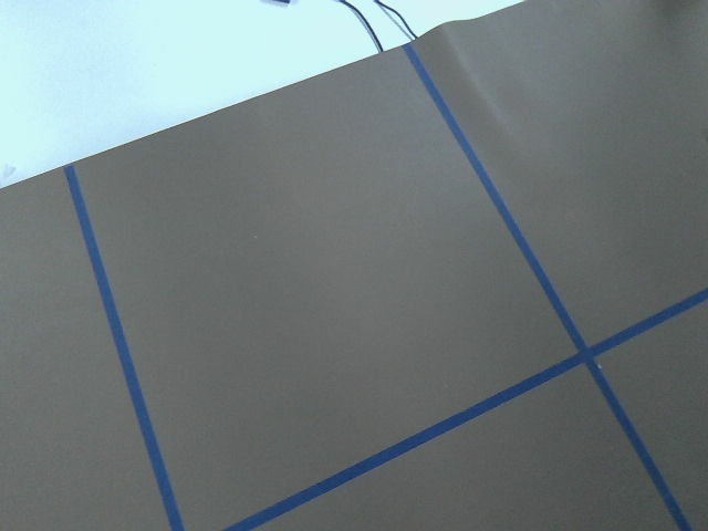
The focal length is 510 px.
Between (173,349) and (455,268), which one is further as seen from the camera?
(455,268)

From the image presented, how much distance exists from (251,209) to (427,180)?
19.0 centimetres

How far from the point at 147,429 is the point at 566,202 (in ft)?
1.562

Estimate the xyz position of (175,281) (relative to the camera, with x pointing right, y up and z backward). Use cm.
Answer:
(-17.3, -1.3, -49.9)

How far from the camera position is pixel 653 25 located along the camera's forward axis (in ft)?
2.112

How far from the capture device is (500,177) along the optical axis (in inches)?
21.65

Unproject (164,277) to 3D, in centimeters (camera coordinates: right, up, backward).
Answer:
(-18.4, -0.9, -49.9)

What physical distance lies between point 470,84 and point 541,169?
0.130 metres

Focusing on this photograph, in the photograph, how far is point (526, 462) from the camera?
467mm

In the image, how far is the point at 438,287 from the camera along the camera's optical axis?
1.692 feet

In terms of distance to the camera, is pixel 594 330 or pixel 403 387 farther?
pixel 594 330

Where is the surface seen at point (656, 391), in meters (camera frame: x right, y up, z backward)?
(0.294, -0.120, -0.498)

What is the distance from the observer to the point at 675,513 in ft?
1.458

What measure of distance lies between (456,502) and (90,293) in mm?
389

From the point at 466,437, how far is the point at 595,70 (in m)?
0.461

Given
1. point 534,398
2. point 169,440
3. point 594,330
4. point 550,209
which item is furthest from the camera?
point 550,209

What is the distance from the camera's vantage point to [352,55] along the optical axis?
1.957 feet

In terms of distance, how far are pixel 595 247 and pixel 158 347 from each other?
45.3cm

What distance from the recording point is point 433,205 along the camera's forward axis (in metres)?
0.547

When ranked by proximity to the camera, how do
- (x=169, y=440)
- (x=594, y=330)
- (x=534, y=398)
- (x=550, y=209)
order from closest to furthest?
1. (x=169, y=440)
2. (x=534, y=398)
3. (x=594, y=330)
4. (x=550, y=209)

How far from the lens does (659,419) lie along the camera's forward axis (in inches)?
19.29

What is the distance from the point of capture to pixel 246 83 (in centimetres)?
57.3
